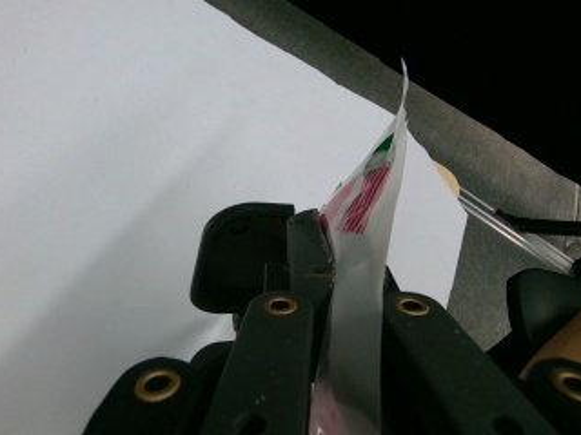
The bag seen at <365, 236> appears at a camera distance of 0.08m.
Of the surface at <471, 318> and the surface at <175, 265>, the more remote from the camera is the surface at <471, 318>.
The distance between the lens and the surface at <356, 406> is 0.07m.
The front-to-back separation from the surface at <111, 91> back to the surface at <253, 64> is 0.07m.
